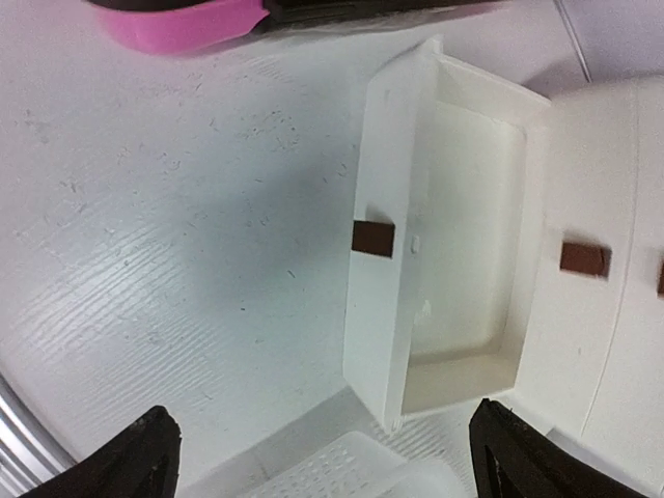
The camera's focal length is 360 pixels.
[request] I need to know: is the pulled-out bottom drawer at (457, 227) over 20 cm from the camera?
[reply] yes
[request] If you stretched a string from the point at (344, 470) straight to the pulled-out bottom drawer at (457, 227), how long would it be, in cm?
[reply] 21.5 cm
[request] How far off is the point at (542, 256) from whoever took this picture, in cm?
[reply] 23.3 cm
[request] Depth-wise, which is further back, the point at (344, 470) or the point at (79, 140)?
[reply] the point at (344, 470)
[request] So is the point at (218, 168) further from the camera than 12 cm, would you say?
[reply] yes
